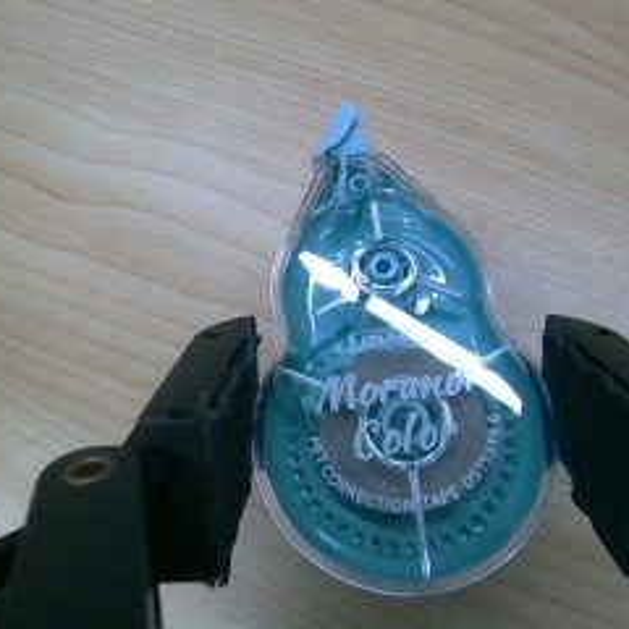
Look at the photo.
Input: Tell me how wide the teal correction tape dispenser is. No need to be exact.
Output: The teal correction tape dispenser has a width of 4 cm.
Input: If I'm looking through this camera, how far away is the teal correction tape dispenser? No need to be exact.
Output: By my estimate, the teal correction tape dispenser is 8 cm from the camera.
Input: What is the real-world size of the teal correction tape dispenser at its longest? No need to be exact.
Output: The physical length of the teal correction tape dispenser comes to roughly 6 cm.
